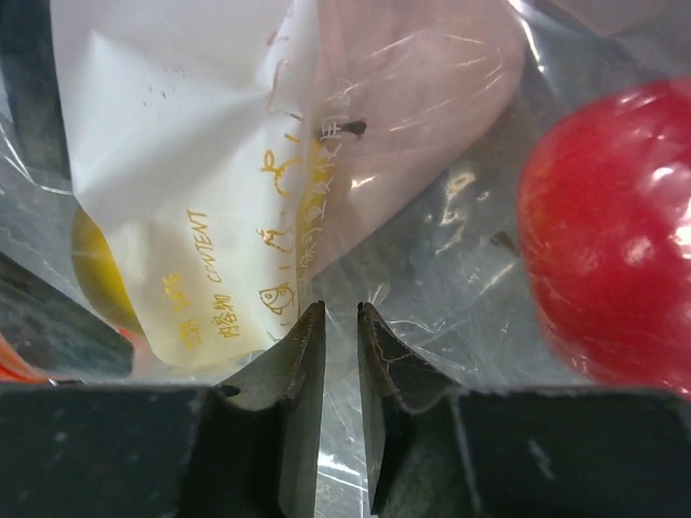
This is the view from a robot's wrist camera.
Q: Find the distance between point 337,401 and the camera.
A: I'd say 191 mm.
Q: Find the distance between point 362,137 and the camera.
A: I'd say 159 mm.
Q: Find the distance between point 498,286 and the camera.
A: I'd say 159 mm.
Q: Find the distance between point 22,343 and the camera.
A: I'd say 107 mm.
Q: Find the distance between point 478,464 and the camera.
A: I'd say 31 mm.
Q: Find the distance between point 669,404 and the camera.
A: I'd say 34 mm.
